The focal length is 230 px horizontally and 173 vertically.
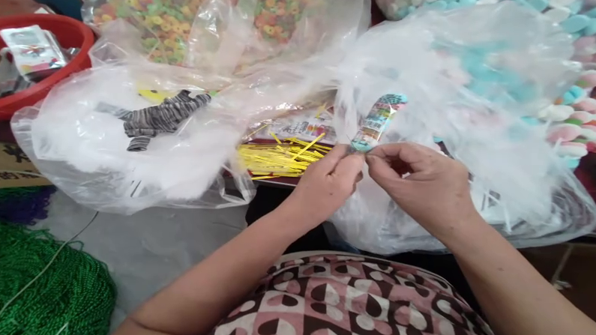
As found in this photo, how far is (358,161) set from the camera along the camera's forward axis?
24.0cm

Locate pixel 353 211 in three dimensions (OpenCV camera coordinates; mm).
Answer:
(66, 69, 306)

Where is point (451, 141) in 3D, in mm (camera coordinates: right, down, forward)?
(188, -45, 306)

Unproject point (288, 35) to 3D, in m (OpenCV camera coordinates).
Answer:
(-0.019, -0.339, 0.415)

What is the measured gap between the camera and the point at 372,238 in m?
0.314

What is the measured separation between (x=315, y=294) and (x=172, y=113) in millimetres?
320

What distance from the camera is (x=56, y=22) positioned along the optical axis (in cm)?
33.6

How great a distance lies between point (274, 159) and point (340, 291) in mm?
211

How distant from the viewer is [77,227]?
909mm

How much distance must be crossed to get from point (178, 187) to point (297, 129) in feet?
0.678

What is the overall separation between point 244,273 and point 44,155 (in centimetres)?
30.1

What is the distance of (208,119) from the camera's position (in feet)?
0.956

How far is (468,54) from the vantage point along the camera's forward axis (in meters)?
0.257

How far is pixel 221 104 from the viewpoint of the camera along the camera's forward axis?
0.991ft

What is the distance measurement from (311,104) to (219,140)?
194 millimetres

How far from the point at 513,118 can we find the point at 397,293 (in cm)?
28.8

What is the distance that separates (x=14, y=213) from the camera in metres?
0.895

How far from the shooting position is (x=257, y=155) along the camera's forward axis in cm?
34.3
